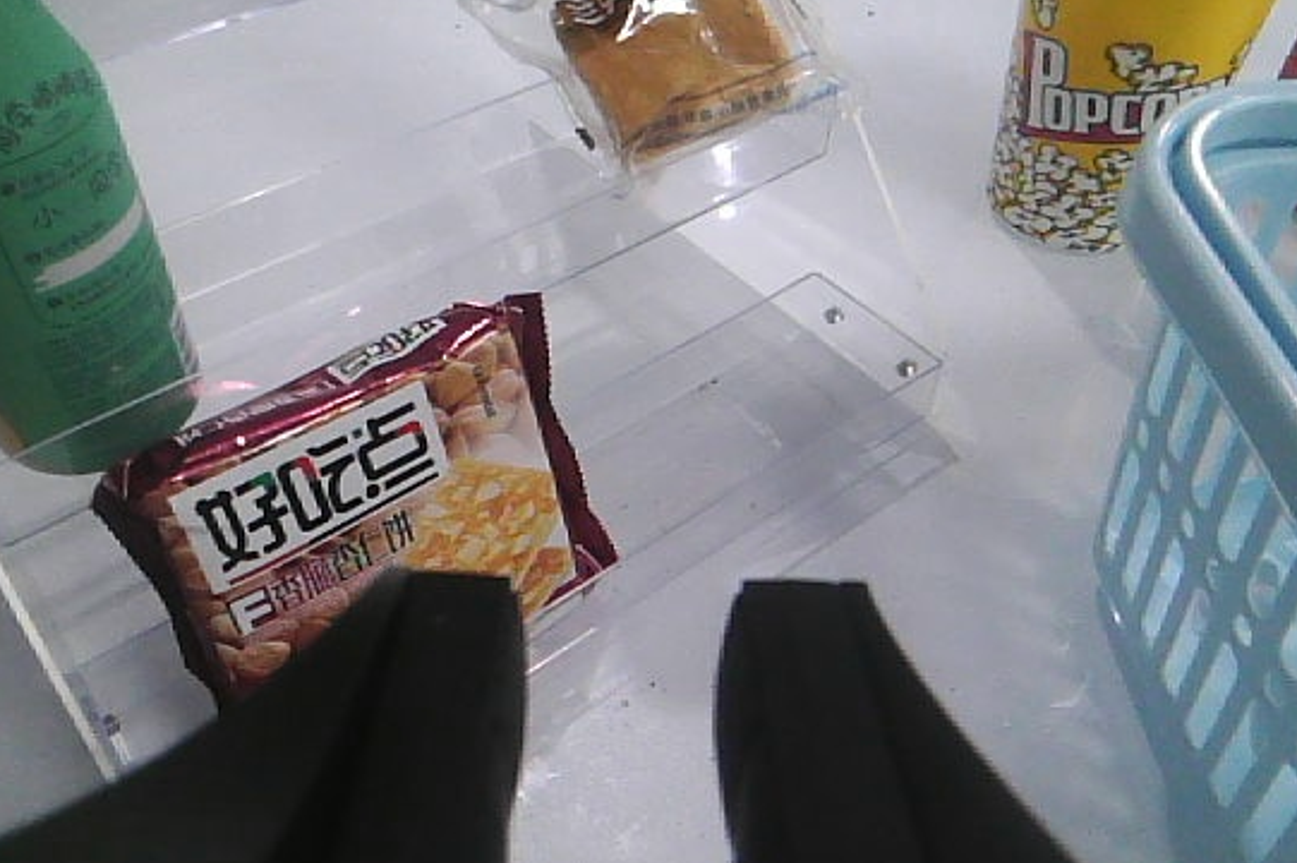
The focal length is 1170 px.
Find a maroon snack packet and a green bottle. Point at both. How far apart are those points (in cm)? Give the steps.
Maroon snack packet: pixel (418, 451), depth ~ 36.7 cm
Green bottle: pixel (1, 197), depth ~ 29.4 cm
Gap across the image ~ 11.2 cm
Depth gap = 36.7 - 29.4 = 7.3 cm
Distance = sqrt(gap across the image**2 + depth gap**2) = sqrt(11.2**2 + 7.3**2) = 13.4 cm
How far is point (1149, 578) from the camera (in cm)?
39.9
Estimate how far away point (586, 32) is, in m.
0.436
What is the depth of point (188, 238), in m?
0.609
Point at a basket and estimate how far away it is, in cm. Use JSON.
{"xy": [1247, 521], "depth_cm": 33.0}
